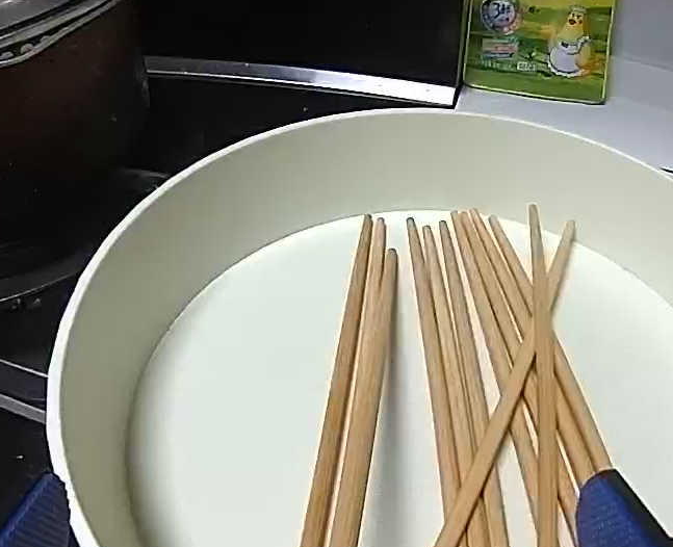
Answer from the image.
How far into the scene is the yellow seasoning pouch at (544,14), counting from the camera? Give it in cm. No need to be exact. Digits only.

49

Give the depth of the wide cream basin at (159,223) relative to the camera. Give it in cm. No need to be exact. Digits only.

26

Estimate the camera's range to the spot at pixel (218,530). Give it in cm. No need to be exact. Digits only.

21

From where this photo was taken, how far away is the spot at pixel (627,55)? Give it in cm. No need to be exact. Digits only.

51

Need to know how much deeper the spot at pixel (520,297) is than the spot at pixel (396,530). Give it in cm. No need to be exact. Digits only.

8

is the camera less than 50cm away from the spot at pixel (150,458)
Yes or no?

yes

